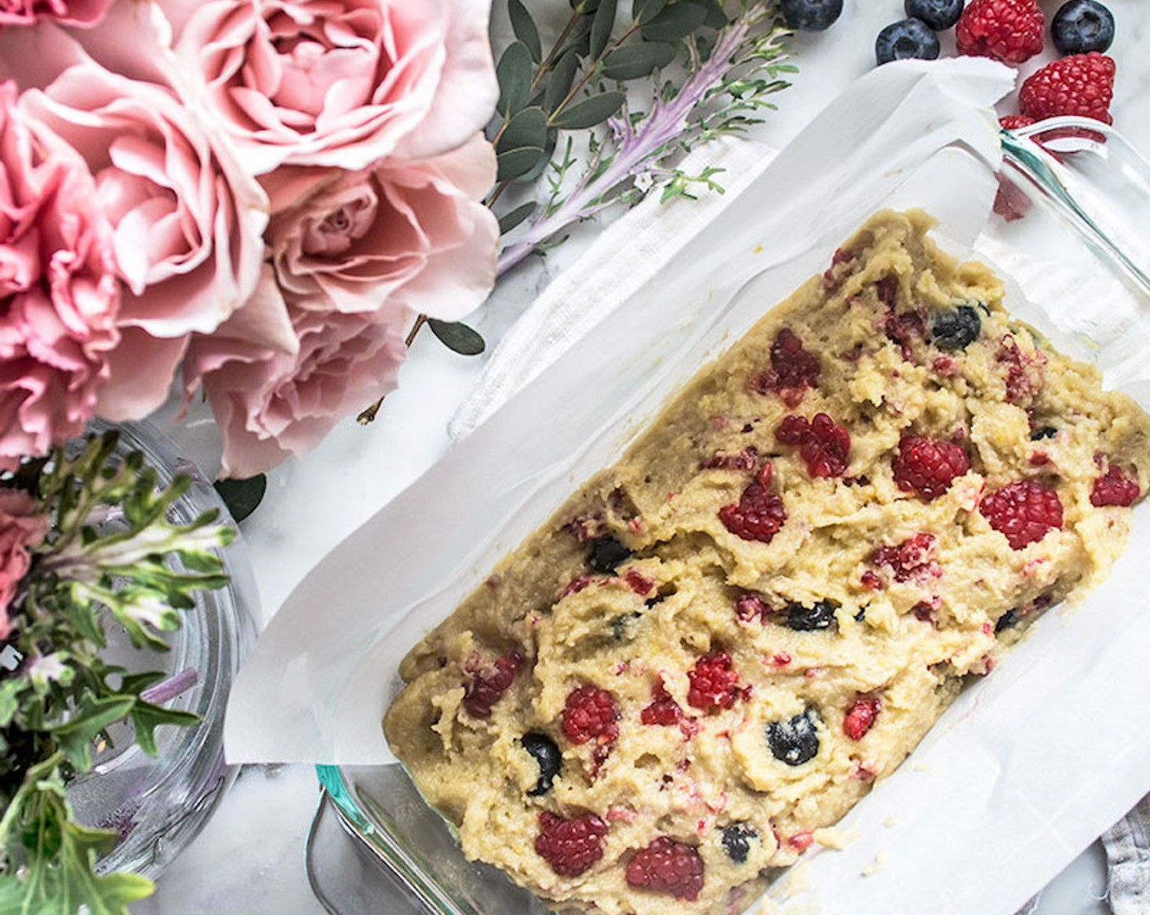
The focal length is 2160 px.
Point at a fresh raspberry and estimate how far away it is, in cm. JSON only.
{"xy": [1071, 89], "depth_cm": 52.3}
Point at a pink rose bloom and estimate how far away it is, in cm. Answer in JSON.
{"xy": [158, 220], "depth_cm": 37.7}
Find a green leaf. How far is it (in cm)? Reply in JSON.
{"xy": [514, 78], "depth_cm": 50.4}
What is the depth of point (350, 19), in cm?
38.2
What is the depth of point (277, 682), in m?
0.468
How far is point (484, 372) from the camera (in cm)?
52.0
